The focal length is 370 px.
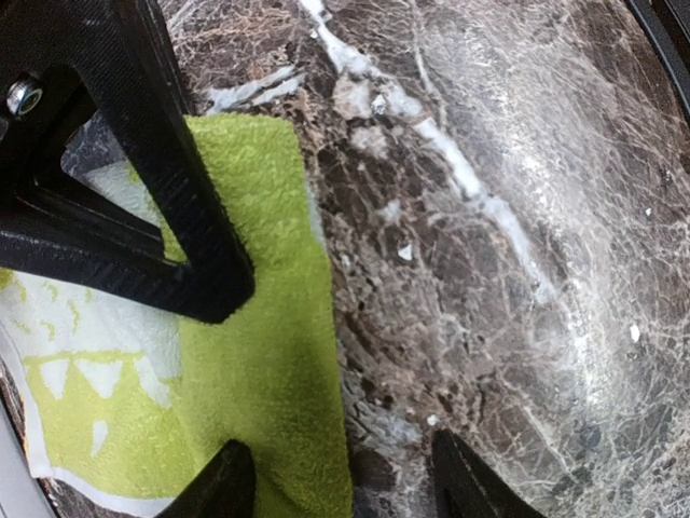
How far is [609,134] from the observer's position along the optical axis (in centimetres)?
7.8

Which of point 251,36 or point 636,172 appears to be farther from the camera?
point 251,36

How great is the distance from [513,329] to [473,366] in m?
0.014

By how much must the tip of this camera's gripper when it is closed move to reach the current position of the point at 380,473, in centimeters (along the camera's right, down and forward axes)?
(1.1, 1.0, 0.7)

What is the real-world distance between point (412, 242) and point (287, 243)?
0.110 ft

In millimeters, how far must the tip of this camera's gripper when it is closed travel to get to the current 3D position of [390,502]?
27

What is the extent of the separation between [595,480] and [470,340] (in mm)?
67

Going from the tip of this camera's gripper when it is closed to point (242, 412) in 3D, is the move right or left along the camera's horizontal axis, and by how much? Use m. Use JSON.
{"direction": "left", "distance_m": 0.026}

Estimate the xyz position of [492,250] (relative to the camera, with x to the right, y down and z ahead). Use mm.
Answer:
(40, -2, 89)

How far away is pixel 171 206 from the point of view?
64 millimetres

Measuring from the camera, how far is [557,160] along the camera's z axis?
0.272 ft

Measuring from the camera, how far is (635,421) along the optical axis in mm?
78

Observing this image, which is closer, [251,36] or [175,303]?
[175,303]

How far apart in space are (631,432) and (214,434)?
0.403 feet

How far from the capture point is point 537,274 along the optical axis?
0.086 meters

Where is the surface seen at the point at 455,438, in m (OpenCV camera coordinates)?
(0.031, 0.046, 0.085)

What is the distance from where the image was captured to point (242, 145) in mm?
70

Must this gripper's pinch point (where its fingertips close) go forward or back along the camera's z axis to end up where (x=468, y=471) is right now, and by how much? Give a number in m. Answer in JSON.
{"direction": "back", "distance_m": 0.024}

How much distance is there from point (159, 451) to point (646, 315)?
5.91 inches

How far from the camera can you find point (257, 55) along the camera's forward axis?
4.03 inches

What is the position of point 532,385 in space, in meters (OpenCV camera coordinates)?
(0.053, 0.034, 0.087)

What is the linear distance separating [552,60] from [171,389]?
145mm

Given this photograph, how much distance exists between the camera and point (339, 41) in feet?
0.314

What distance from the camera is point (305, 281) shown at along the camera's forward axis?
8.2cm
